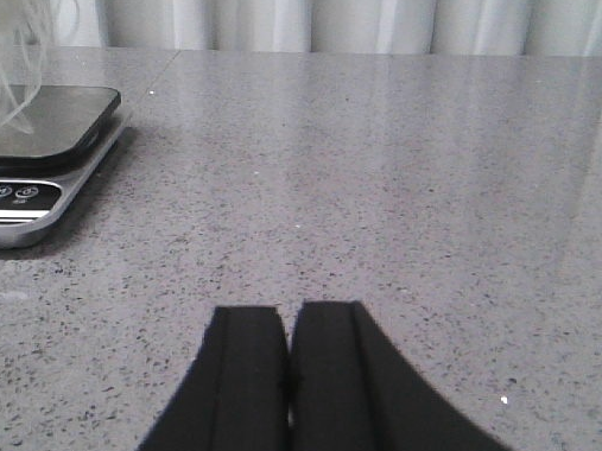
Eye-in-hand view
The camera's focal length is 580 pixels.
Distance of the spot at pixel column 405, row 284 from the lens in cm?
29.4
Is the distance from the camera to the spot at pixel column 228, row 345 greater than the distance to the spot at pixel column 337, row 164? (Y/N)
N.
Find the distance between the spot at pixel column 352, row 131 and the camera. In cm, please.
48.4
